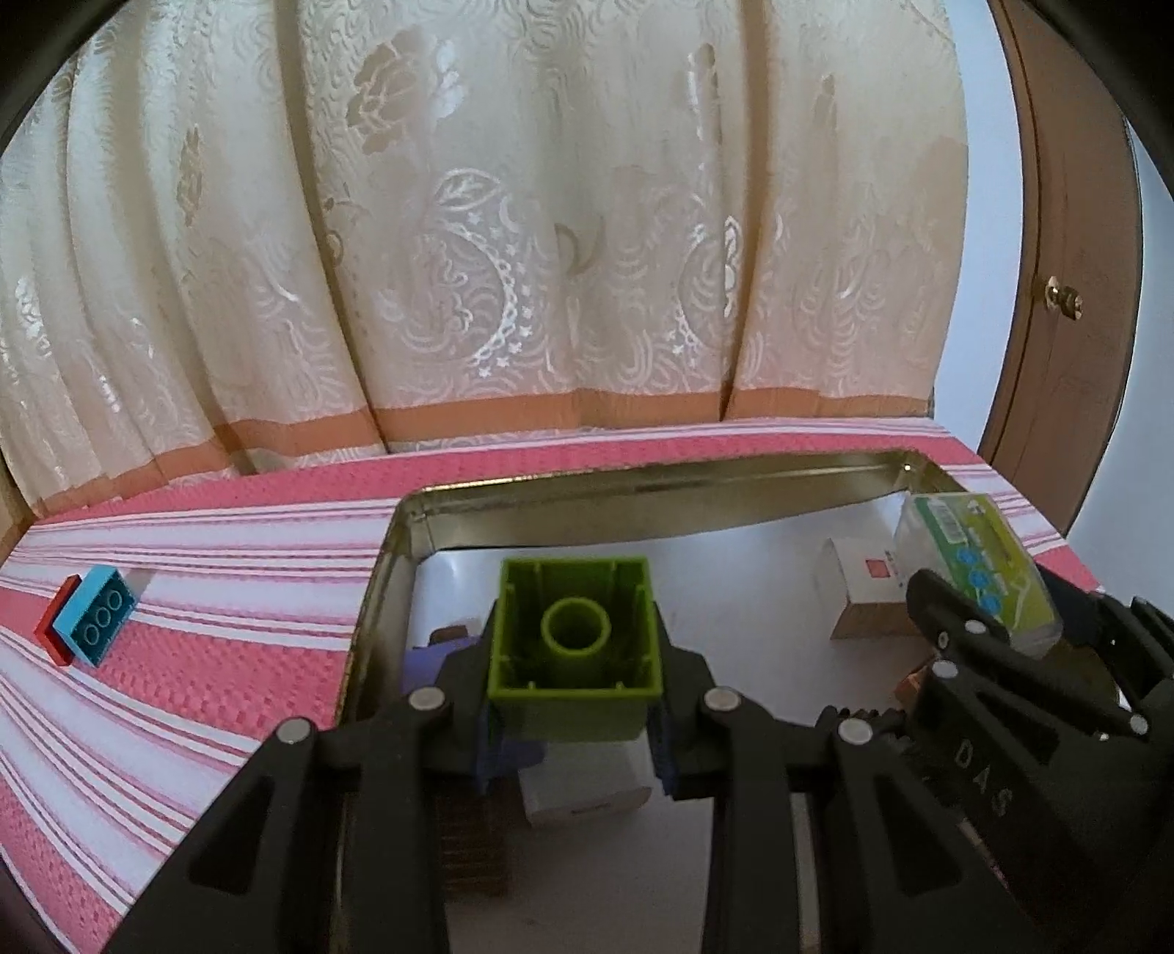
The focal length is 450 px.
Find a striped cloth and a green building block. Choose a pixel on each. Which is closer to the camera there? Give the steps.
Striped cloth: at (250, 574), depth ≈ 21.8 cm
Green building block: at (585, 657), depth ≈ 8.3 cm
Comparison: 8.3 < 21.8
Closer: green building block
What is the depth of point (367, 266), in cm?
24.7
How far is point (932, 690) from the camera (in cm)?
6.8
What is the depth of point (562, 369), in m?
0.310
